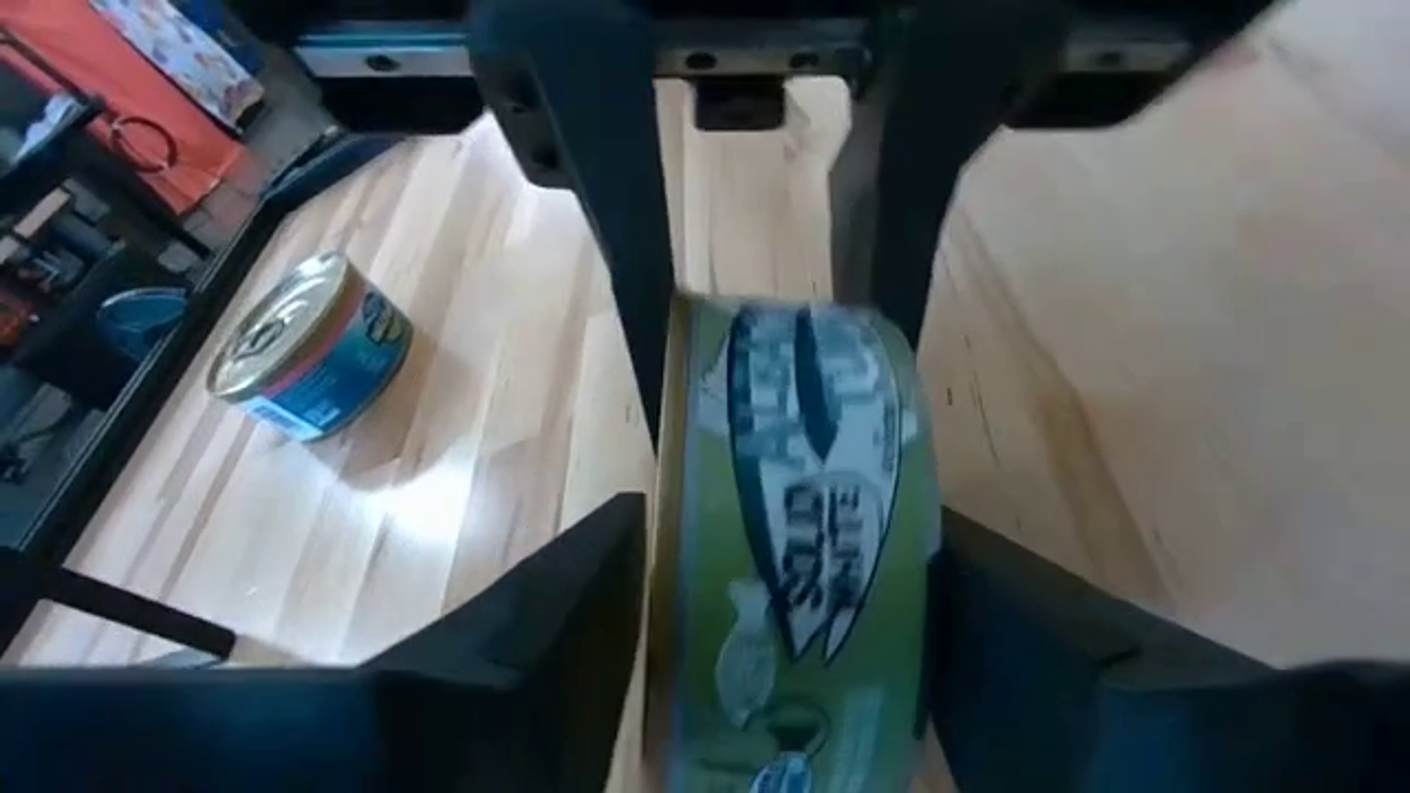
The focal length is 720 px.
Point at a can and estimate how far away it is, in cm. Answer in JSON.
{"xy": [311, 355], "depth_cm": 30.1}
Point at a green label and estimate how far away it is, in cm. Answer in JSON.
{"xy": [809, 496], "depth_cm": 8.2}
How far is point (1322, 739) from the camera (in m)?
0.040
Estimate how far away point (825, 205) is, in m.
0.244
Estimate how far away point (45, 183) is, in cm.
326.4
